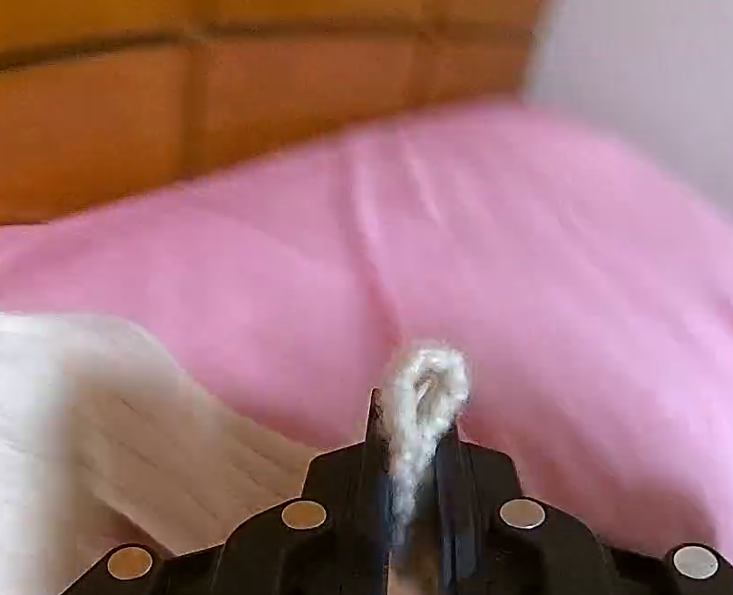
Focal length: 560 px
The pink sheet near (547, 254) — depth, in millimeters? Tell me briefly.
The pink sheet near (547, 254) lies at roughly 543mm from the camera.

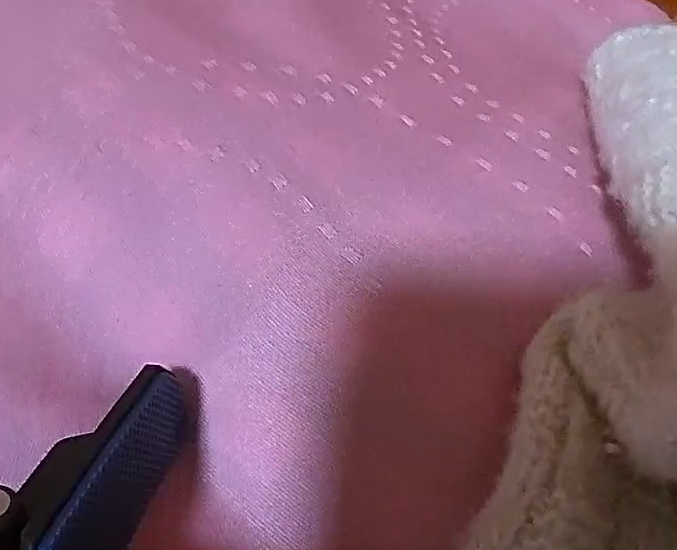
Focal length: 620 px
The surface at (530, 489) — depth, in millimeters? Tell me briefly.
The surface at (530, 489) lies at roughly 97mm from the camera.

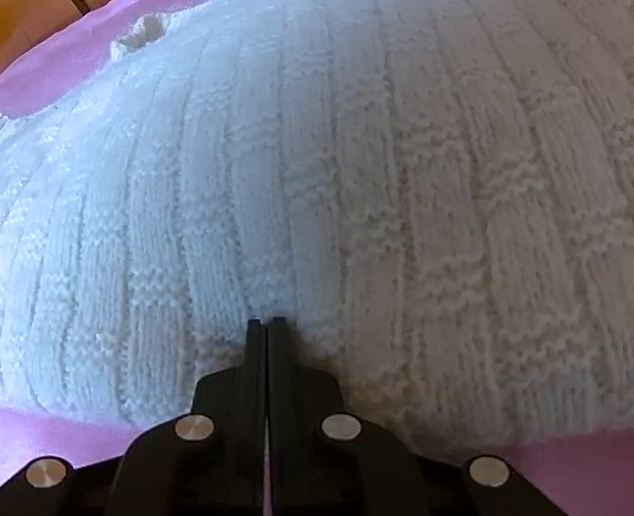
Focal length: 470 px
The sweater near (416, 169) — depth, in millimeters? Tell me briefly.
The sweater near (416, 169) lies at roughly 111mm from the camera.

